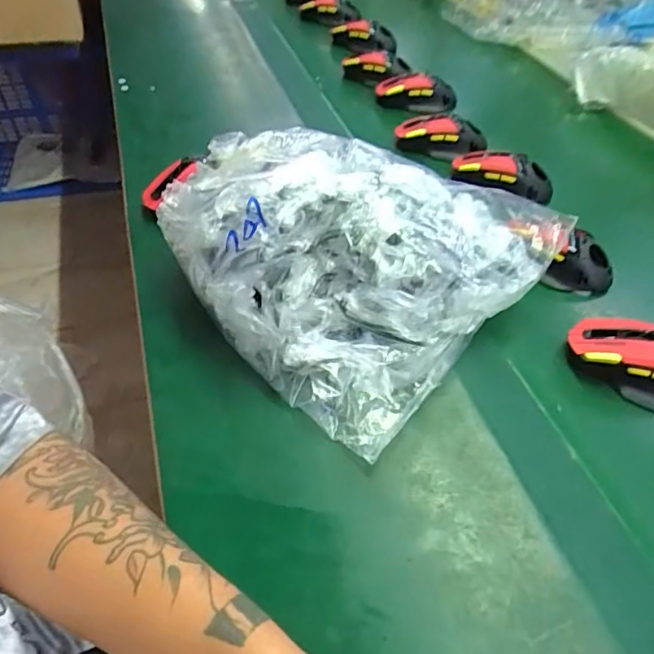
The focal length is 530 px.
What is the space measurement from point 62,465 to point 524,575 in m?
0.300

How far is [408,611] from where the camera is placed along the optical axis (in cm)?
32.8

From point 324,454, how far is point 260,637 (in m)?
0.149

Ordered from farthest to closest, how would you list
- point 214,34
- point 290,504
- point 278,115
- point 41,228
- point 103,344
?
point 41,228
point 103,344
point 214,34
point 278,115
point 290,504

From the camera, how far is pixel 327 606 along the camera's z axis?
0.328 metres

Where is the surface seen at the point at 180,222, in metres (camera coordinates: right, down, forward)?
(-0.131, -0.094, 0.473)

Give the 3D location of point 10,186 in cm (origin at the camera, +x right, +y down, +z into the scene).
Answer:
(-102.8, -45.5, 170.6)

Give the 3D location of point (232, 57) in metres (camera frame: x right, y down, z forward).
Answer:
(-0.171, -0.486, 0.949)

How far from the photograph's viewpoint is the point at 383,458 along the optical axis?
15.42 inches

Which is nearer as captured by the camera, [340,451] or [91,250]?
[340,451]

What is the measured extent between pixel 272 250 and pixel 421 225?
4.86 inches

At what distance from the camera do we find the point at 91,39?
1367mm

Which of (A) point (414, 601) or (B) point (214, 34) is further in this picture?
(B) point (214, 34)

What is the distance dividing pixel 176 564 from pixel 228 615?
0.142 feet

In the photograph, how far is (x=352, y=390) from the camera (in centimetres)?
42.5

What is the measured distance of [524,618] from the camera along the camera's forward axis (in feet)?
1.053

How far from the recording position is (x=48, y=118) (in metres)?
1.793

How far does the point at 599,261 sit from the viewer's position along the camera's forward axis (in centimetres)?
51.4

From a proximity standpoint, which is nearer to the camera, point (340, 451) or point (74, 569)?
point (74, 569)

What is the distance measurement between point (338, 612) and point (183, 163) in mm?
479

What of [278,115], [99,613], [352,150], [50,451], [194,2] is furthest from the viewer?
[194,2]

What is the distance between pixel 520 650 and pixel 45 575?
28.0cm

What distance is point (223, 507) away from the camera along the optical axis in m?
0.374
